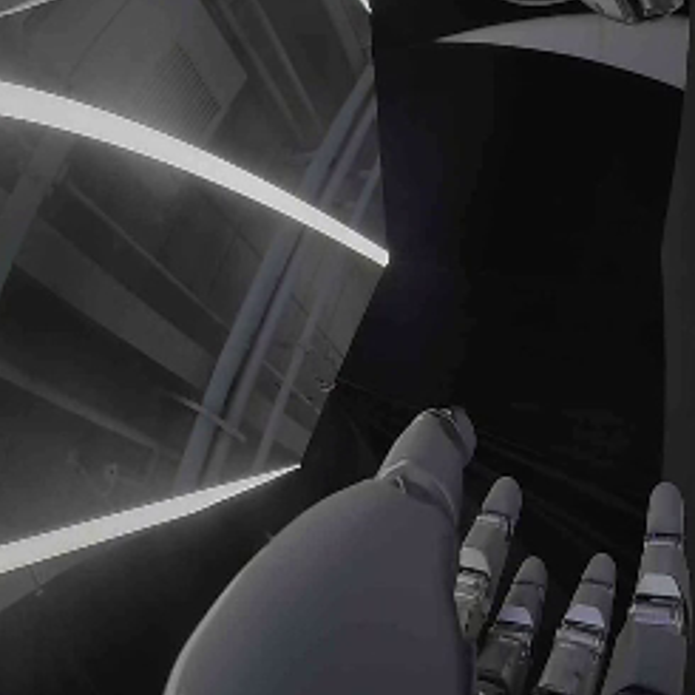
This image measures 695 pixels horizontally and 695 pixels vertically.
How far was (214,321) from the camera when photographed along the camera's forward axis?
2.598 metres

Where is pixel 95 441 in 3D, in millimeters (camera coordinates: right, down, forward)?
(-1523, 371, 2025)

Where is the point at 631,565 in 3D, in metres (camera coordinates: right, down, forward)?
(0.746, 0.420, 0.759)

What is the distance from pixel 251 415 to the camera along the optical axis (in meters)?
2.922

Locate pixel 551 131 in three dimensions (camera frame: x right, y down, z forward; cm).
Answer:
(65.0, -60.7, 113.4)

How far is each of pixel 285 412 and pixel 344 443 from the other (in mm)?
1812

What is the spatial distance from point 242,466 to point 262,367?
2.094 feet

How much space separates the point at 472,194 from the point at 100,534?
1840 mm

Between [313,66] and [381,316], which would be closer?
[381,316]

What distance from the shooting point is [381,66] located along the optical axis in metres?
1.381

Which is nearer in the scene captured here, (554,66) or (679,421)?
(679,421)

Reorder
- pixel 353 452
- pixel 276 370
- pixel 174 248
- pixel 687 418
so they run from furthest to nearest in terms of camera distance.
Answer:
pixel 276 370 → pixel 174 248 → pixel 353 452 → pixel 687 418

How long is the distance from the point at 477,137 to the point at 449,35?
311 millimetres

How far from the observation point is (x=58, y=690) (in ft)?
1.589

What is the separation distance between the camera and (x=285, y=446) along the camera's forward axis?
3.236 m

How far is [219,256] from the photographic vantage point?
8.291ft

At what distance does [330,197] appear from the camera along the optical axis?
9.445 ft

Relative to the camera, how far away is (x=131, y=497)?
222.8 cm

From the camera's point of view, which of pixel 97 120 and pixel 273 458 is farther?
pixel 273 458

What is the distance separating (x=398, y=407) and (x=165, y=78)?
190.3cm

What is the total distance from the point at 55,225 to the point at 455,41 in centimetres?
187.8

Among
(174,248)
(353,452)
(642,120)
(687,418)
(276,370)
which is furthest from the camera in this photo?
(276,370)

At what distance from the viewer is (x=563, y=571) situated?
842 mm
